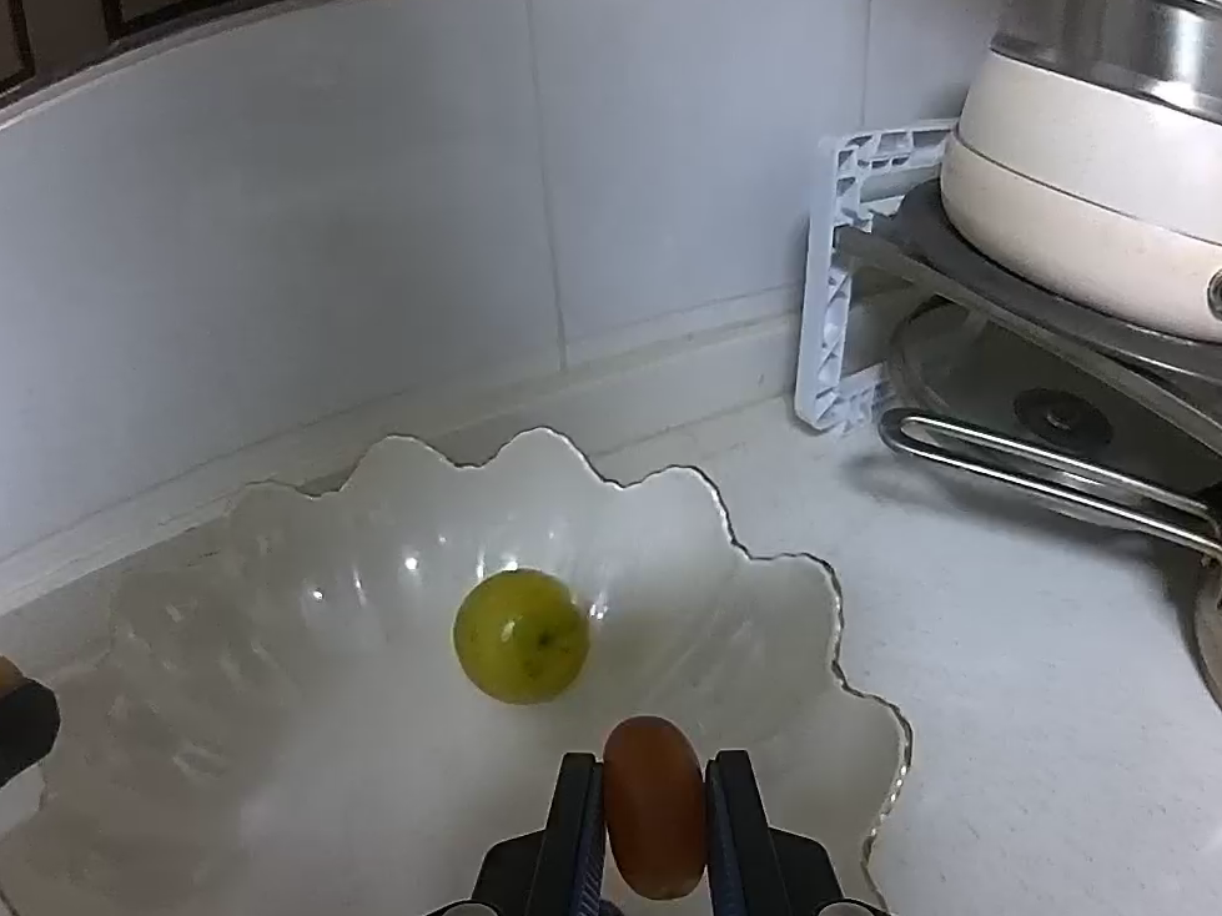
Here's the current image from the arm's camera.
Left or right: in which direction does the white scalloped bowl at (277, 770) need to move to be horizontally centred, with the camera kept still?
right
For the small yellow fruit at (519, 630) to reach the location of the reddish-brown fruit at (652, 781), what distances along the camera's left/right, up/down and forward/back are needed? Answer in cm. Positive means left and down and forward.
[-4.5, 1.1, -14.5]
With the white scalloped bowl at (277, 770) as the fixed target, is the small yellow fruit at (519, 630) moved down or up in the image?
down
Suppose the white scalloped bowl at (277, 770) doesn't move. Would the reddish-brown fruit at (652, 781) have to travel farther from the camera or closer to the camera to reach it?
farther
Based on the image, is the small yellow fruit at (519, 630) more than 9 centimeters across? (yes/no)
no
